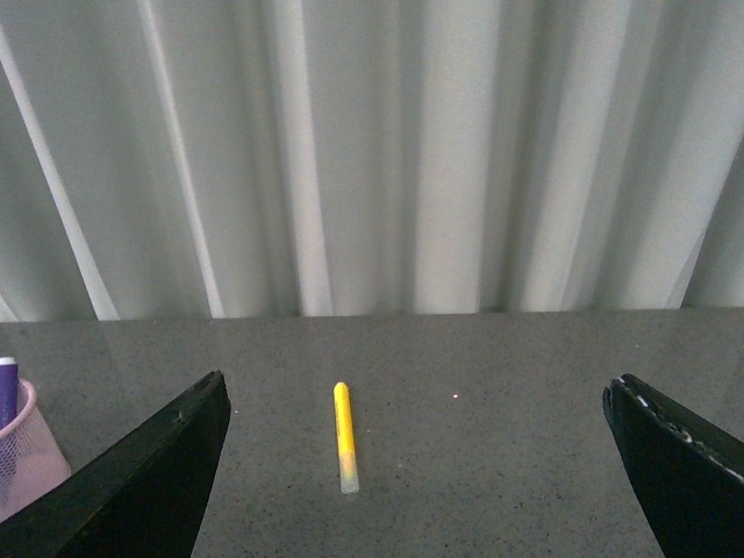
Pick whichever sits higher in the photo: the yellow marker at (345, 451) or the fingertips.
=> the fingertips
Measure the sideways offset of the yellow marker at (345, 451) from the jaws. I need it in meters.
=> left: 0.034
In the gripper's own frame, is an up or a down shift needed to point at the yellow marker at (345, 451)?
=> down
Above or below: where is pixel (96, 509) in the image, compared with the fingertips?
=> below
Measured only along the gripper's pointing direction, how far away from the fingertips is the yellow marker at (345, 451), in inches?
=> 8.8
